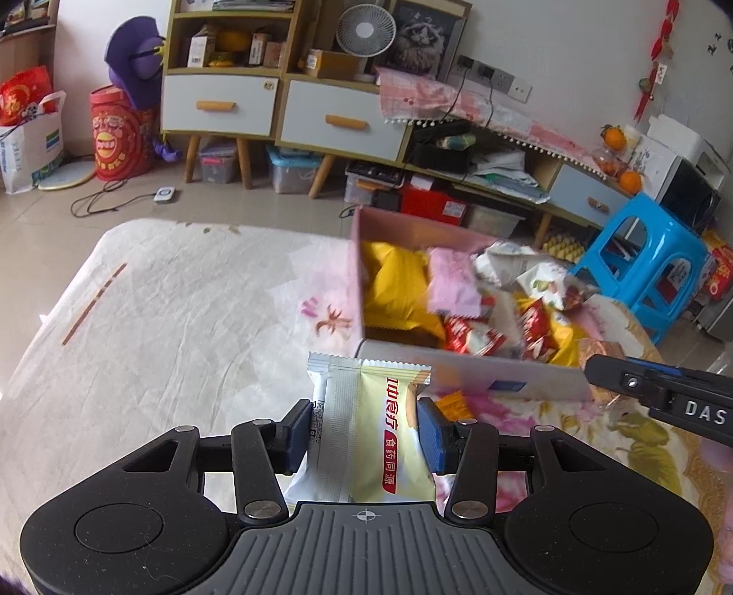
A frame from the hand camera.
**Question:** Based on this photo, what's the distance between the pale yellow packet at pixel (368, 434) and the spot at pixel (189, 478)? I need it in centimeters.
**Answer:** 8cm

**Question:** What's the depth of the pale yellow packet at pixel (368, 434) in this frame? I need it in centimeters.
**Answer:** 13cm

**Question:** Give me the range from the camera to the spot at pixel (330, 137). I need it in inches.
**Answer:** 39in

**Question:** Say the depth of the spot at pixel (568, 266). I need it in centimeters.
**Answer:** 128cm

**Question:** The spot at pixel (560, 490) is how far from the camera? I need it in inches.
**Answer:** 2in

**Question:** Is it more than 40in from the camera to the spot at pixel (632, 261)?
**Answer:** yep

